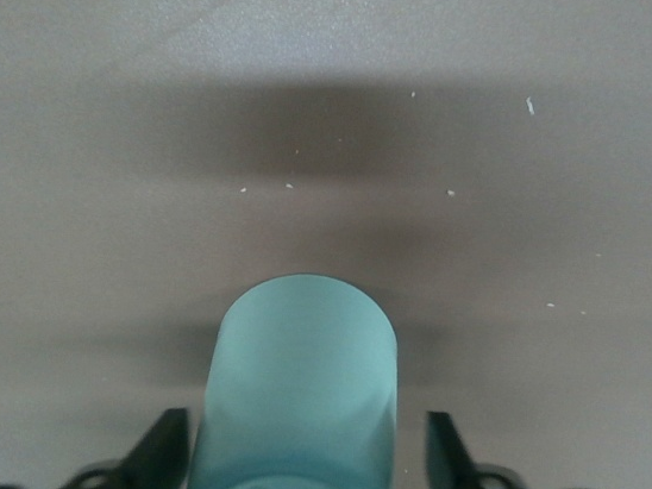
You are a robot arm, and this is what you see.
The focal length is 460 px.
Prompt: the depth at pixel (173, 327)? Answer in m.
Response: 0.191m, roughly.

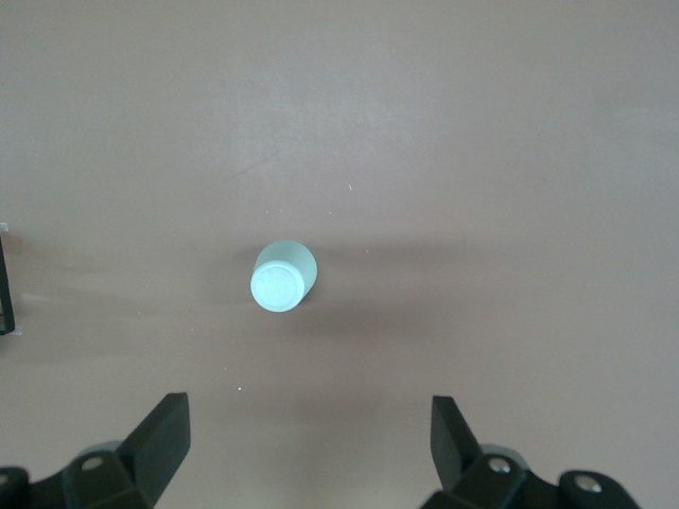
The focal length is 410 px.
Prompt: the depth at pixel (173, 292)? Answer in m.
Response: 0.515m, roughly.

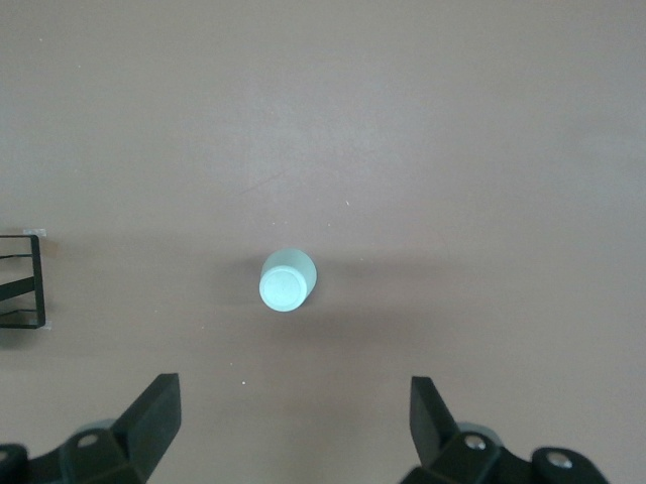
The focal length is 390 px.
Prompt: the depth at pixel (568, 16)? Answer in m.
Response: 0.501m, roughly.

